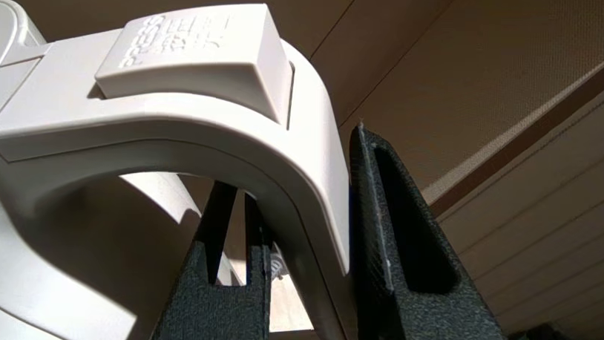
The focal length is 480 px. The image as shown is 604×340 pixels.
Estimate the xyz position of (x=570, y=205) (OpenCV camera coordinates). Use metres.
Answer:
(0.409, 0.053, 0.760)

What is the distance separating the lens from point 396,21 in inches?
15.10

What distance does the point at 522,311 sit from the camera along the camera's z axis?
1120mm

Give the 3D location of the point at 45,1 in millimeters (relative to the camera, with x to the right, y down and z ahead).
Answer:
(-195, -128, 345)

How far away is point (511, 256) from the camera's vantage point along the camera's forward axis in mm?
887

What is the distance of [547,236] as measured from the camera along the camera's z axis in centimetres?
83.6

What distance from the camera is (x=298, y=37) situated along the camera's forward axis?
0.406 meters

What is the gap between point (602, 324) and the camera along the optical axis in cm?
121.6

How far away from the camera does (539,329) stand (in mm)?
1197

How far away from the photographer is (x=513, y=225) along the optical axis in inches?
31.13

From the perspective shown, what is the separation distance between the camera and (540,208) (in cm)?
76.0

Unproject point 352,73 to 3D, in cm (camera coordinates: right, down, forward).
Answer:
(4.4, -8.6, 43.0)
